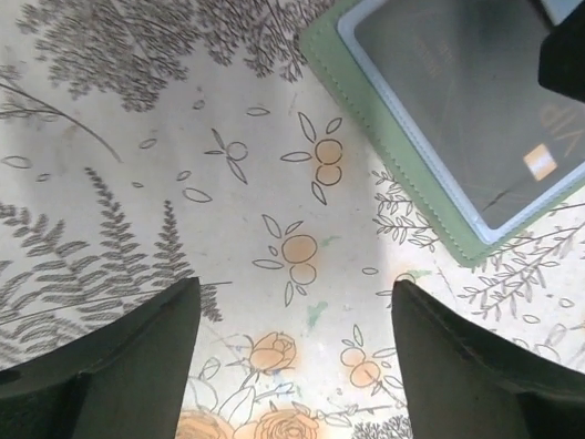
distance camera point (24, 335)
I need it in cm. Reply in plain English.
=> About 17.6 cm from the camera.
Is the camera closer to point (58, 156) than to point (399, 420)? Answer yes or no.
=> Yes
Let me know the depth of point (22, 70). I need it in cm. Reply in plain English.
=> 15.2 cm from the camera.
